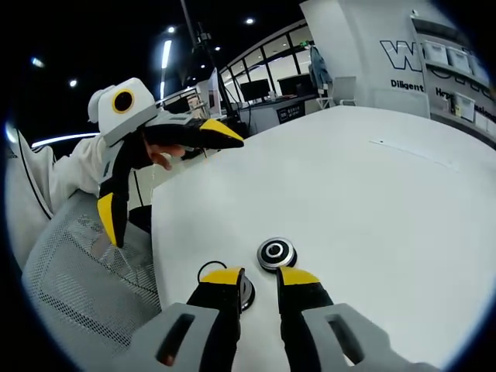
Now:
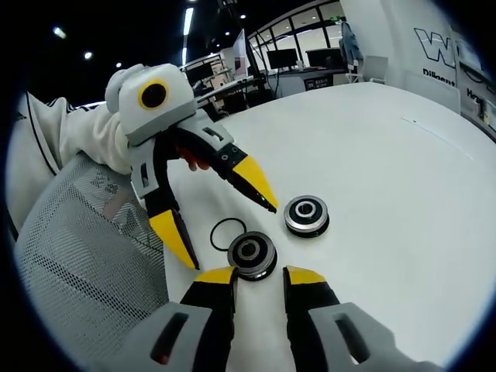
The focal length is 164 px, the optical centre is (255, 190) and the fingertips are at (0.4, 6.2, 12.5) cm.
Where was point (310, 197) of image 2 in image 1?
[278, 238]
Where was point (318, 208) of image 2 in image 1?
[285, 248]
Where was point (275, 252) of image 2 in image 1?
[252, 287]
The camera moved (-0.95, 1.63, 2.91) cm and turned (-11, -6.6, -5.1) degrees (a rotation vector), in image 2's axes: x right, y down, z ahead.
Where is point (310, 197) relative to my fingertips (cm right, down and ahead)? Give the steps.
Match in image 1: (278, 238)
Lens distortion: small
Without the rotation = (278, 238) rotated by (11, 6.6, 5.1) degrees = (293, 209)
Shift in x = 293 - 310 = -17 px
Pixels from centre = 293 - 255 = 38 px
Depth = (focal length × move right - pixels from centre × move ahead) / shift = (164 × (-0.95) - 38 × 2.91) / (-17) = (-155.8 - 110.58) / (-17) = -266.38 / (-17) = 15.7 cm
Right of the camera = (x - centre x) × depth / focal length = (310 - 255) × 15.7 / 164 = 5.3 cm
Down from the camera = (y - centre y) × depth / focal length = (197 - 190) × 15.7 / 164 = 0.7 cm
Offset = (right, down, depth) - fingertips = (5.3, 0.7, 15.7) - (0.4, 6.2, 12.5) = (4.9, -5.5, 3.2) cm
Is that point where the fingertips would close? no
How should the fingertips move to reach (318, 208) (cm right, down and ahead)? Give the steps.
Match in image 1: (285, 248)
Lens distortion: small
Without the rotation = (285, 248) rotated by (11, 6.6, 5.1) degrees = (299, 219)
Shift in x = 299 - 318 = -19 px
Pixels from centre = 299 - 255 = 44 px
Depth = (focal length × move right - pixels from centre × move ahead) / shift = (164 × (-0.95) - 44 × 2.91) / (-19) = (-155.8 - 128.04) / (-19) = -283.84 / (-19) = 14.9 cm
Right of the camera ≈ 6.0 cm
Down from the camera ≈ 1.7 cm
Offset = (right, down, depth) - fingertips = (6.0, 1.7, 14.9) - (0.4, 6.2, 12.5) = (5.6, -4.5, 2.4) cm
Is that point where the fingertips would close? no
